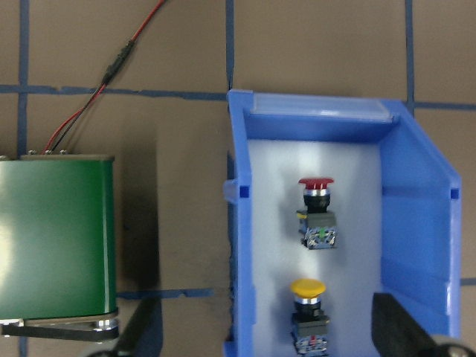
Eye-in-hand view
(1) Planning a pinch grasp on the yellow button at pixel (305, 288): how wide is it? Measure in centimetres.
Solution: My estimate is 3.7 centimetres.
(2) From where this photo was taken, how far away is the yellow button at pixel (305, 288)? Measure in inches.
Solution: 14.8 inches or so.
